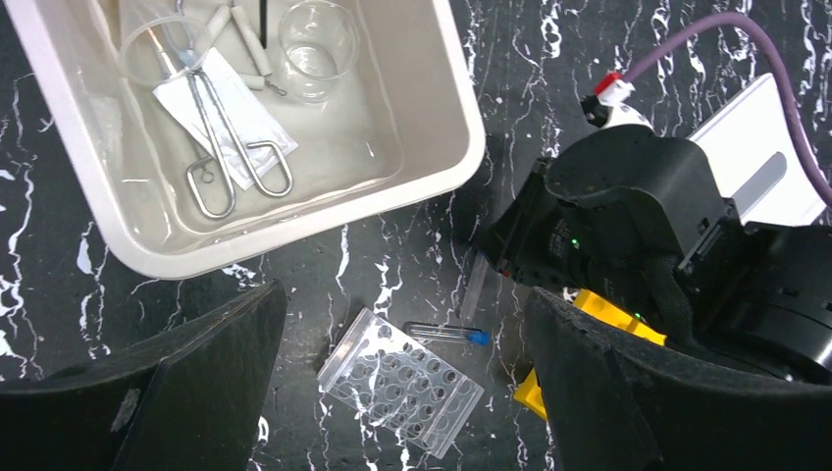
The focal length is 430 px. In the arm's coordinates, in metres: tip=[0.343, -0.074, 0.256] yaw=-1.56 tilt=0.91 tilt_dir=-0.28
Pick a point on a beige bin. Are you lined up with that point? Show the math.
Beige bin: pixel (461, 147)
Spot straight below the gripper: (310, 255)
Error right in the image: about 0.073 m
Error up in the image: about 0.073 m
Image right, in the arm's axes = (cos(yaw), sin(yaw)) = (cos(-1.56), sin(-1.56)) = (0.011, -1.000)
Image up, in the arm's axes = (-sin(yaw), cos(yaw)) = (1.000, 0.011)
Move = error right * image right + error up * image up = 0.073 * (0.011, -1.000) + 0.073 * (1.000, 0.011) = (0.074, -0.072) m
Goal = tip + move = (0.343, -0.074) + (0.074, -0.072) = (0.417, -0.146) m
Distance to move = sqrt(0.074^2 + (-0.072)^2) = 0.103 m
Lined up (within 0.02 m)? 0.103 >= 0.02, so no
